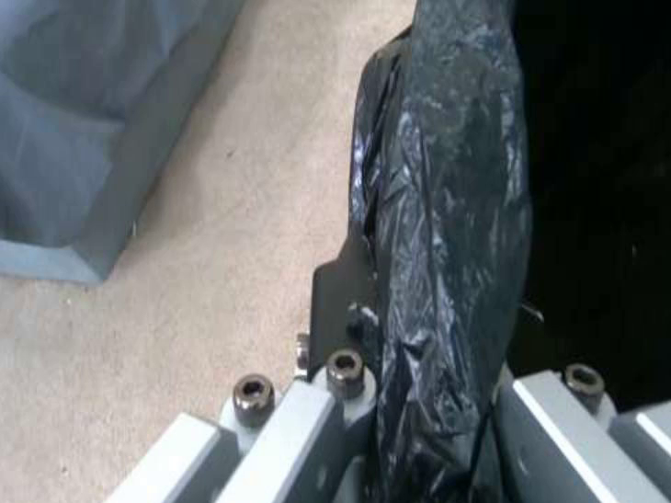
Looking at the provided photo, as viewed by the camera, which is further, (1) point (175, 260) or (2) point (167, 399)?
(1) point (175, 260)

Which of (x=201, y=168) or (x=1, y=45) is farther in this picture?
(x=201, y=168)

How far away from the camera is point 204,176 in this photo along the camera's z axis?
71.3cm

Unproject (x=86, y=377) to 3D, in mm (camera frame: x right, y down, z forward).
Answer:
(-330, 126, 590)

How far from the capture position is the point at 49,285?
27.82 inches

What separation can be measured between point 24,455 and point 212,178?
1.229ft

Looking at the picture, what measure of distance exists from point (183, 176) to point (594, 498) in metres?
0.73

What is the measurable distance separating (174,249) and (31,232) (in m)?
0.18

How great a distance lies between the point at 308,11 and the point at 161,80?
0.29 meters

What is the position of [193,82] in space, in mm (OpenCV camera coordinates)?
(-253, -226, 807)

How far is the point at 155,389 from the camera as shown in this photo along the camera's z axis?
542 millimetres

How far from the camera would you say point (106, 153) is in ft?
1.75

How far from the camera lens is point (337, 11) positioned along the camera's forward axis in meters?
0.82

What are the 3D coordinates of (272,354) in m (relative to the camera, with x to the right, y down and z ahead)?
(-0.072, 0.089, 0.515)

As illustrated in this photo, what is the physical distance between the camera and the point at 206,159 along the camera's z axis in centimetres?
73.3

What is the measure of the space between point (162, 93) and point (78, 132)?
9.13 inches

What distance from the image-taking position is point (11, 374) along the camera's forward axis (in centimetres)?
63.9

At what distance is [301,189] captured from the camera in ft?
2.06

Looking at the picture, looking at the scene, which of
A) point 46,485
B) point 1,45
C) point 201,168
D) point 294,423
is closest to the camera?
point 294,423

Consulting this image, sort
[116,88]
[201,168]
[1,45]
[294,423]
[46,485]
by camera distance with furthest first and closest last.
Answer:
[201,168]
[116,88]
[46,485]
[1,45]
[294,423]

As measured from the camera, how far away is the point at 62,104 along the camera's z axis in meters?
0.51

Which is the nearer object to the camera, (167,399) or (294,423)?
(294,423)

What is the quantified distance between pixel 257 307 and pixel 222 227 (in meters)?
0.14
